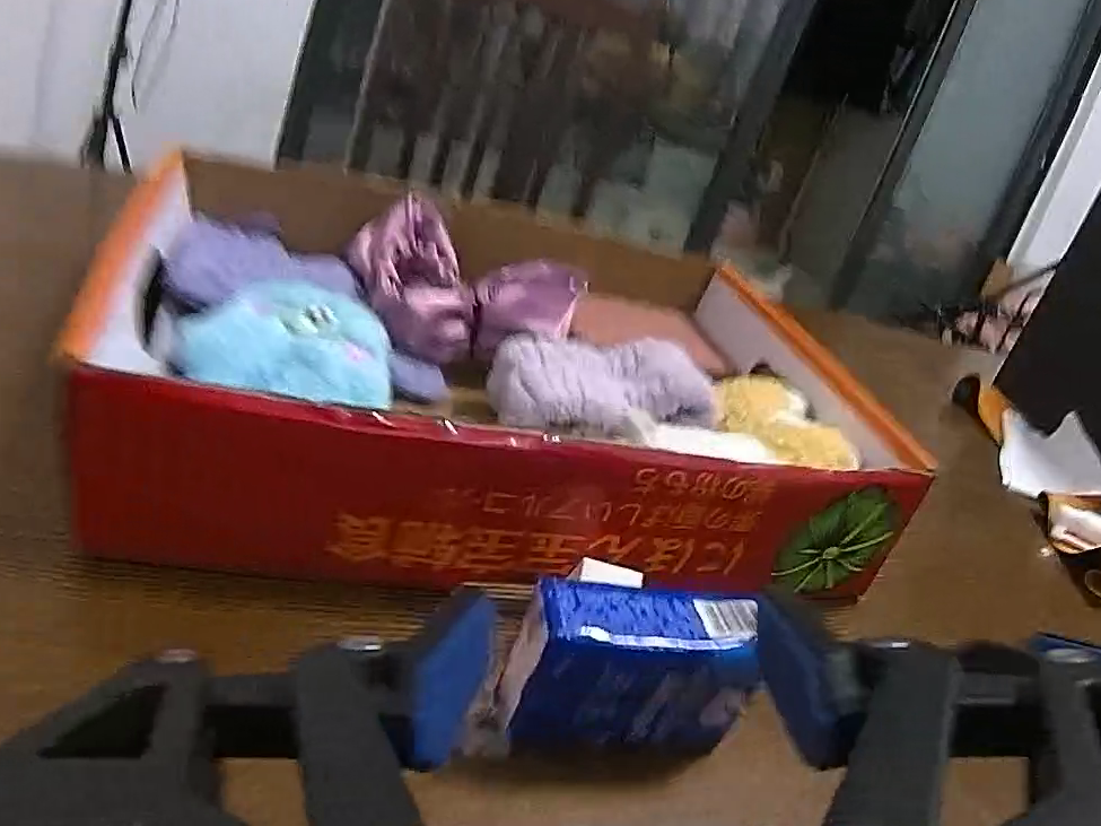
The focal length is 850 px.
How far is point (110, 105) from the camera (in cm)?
141.5
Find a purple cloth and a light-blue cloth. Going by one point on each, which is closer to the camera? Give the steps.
Purple cloth: at (547, 381), depth ≈ 36.8 cm
Light-blue cloth: at (295, 340), depth ≈ 31.3 cm
Depths: 31.3 < 36.8
Closer: light-blue cloth
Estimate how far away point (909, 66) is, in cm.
240.8
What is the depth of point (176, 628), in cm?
22.4
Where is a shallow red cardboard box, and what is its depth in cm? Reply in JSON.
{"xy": [189, 472], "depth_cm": 22.7}
